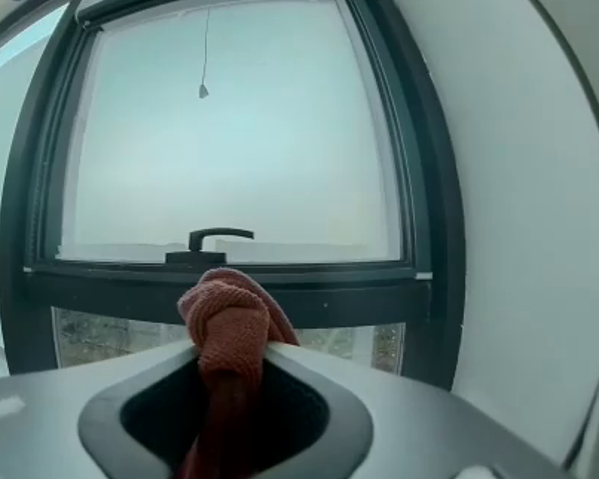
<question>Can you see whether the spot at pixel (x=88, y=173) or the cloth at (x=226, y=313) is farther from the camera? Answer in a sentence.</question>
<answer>That's the spot at pixel (x=88, y=173).</answer>
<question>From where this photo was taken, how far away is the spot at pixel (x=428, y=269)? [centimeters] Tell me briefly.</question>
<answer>Depth: 39.0 centimeters.</answer>
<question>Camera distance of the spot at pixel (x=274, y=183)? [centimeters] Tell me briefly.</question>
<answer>Estimated at 44.2 centimeters.</answer>
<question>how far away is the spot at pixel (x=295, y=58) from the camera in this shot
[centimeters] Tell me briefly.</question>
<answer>Roughly 46.6 centimeters from the viewpoint.</answer>
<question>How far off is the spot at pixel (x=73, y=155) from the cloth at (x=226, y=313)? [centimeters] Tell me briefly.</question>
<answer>65.3 centimeters or so.</answer>
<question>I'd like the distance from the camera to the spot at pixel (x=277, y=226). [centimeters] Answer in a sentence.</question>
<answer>The depth is 43.9 centimeters.</answer>
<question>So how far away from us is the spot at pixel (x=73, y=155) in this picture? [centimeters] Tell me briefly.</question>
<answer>Estimated at 36.4 centimeters.</answer>
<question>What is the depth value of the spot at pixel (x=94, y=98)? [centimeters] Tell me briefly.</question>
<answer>Roughly 37.8 centimeters from the viewpoint.</answer>
